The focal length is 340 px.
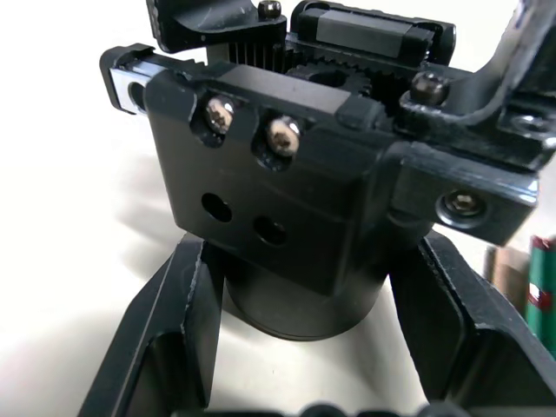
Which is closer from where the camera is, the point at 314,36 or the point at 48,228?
the point at 314,36

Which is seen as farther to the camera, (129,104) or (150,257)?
(150,257)

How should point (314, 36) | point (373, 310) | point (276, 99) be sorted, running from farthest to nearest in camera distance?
1. point (373, 310)
2. point (314, 36)
3. point (276, 99)

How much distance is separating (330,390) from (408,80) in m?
0.07

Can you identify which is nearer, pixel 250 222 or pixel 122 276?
pixel 250 222

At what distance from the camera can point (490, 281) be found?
0.11 metres

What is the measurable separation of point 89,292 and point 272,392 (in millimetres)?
58

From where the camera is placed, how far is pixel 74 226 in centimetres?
11.2

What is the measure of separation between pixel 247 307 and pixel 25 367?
0.06 m

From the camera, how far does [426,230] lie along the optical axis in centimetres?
7.0

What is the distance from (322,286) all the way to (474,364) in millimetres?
31

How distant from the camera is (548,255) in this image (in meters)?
0.10

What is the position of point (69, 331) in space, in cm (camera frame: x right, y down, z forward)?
(-5.5, 3.3, 8.9)

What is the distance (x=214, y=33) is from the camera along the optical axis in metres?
0.07

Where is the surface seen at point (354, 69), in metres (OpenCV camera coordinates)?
(0.016, -0.028, 0.070)

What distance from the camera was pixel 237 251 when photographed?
66 millimetres

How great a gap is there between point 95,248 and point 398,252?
9.0 centimetres

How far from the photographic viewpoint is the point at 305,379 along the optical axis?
8.7 cm

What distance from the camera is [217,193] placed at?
0.199 feet

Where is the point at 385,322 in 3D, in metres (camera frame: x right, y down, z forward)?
(0.031, 0.033, 0.097)

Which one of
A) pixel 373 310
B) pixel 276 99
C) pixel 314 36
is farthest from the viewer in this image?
pixel 373 310

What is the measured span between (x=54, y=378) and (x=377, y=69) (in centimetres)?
10.2

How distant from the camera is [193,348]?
0.201ft
